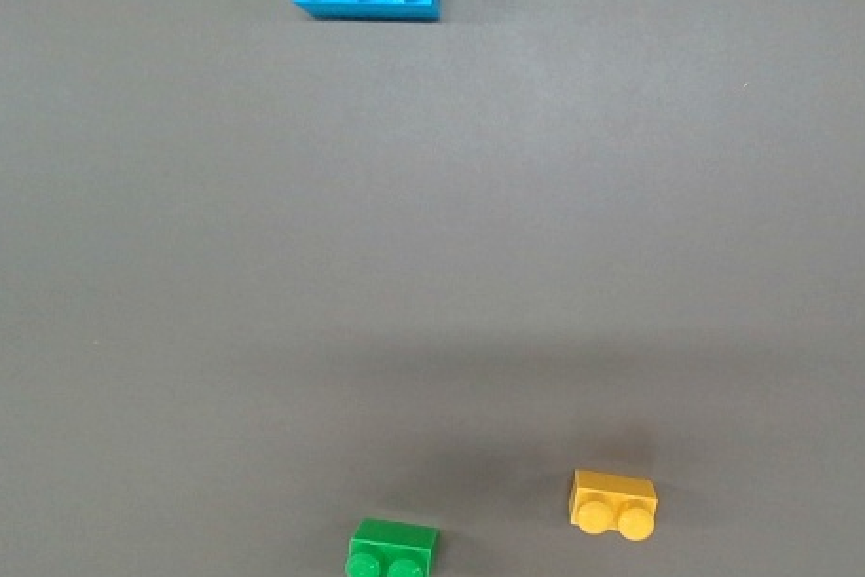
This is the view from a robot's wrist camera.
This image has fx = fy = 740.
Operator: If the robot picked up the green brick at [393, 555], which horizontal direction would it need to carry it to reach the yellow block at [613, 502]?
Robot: Right
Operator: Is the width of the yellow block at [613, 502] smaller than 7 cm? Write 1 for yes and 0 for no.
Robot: 1
